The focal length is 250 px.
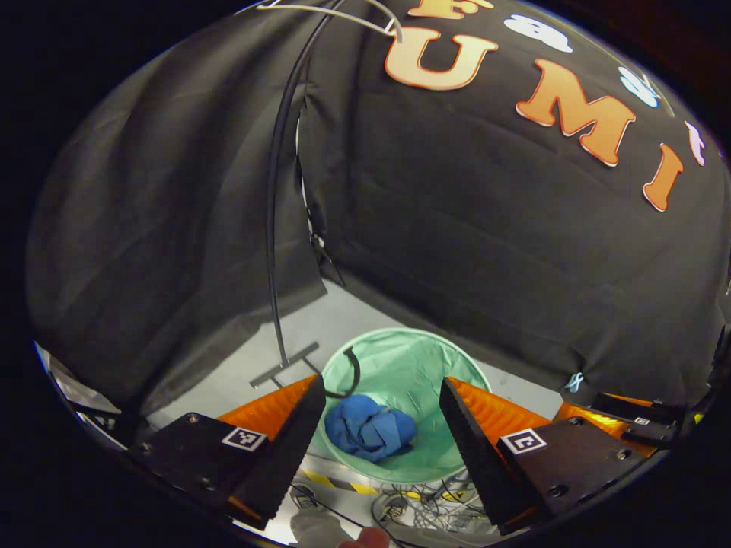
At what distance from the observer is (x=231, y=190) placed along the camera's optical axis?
61.5cm

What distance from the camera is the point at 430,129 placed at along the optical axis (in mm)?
555

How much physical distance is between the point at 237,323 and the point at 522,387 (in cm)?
123.7

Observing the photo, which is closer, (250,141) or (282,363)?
(250,141)

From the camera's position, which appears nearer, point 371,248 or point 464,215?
point 464,215

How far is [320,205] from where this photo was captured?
889 millimetres

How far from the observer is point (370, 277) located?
100.9 centimetres

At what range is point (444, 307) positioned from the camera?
90.7 centimetres

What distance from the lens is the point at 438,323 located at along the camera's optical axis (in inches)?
38.16

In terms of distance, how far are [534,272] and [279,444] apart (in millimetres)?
836

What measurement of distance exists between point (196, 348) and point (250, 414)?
2.709 feet

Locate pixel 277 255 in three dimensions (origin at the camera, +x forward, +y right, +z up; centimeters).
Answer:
(83.7, -31.8, 7.6)

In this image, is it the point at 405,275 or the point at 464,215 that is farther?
the point at 405,275

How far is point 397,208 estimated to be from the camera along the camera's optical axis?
0.764 m

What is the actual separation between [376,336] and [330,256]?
0.628m

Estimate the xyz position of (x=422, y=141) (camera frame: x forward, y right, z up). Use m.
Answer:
(0.590, 0.155, 0.432)

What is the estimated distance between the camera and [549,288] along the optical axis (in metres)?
0.659
